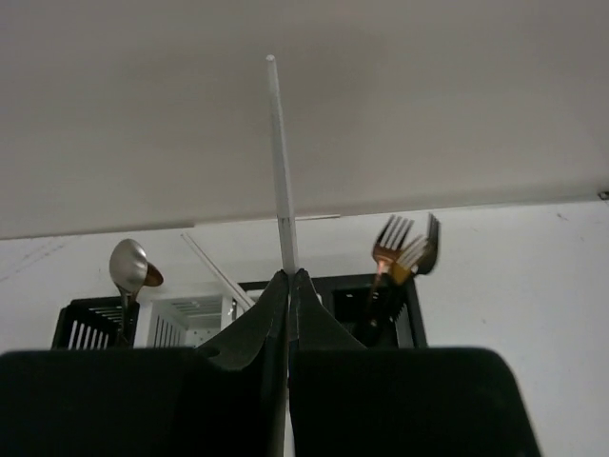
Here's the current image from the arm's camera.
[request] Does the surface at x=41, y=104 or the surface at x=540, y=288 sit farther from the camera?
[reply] surface at x=540, y=288
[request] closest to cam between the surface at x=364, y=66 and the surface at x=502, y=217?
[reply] surface at x=364, y=66
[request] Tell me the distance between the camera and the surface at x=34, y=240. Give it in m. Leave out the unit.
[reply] 0.585
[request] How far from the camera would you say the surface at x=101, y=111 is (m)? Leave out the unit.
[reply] 0.383
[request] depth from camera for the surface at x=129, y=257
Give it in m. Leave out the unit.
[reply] 0.345
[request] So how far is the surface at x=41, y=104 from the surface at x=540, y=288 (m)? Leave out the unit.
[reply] 0.628
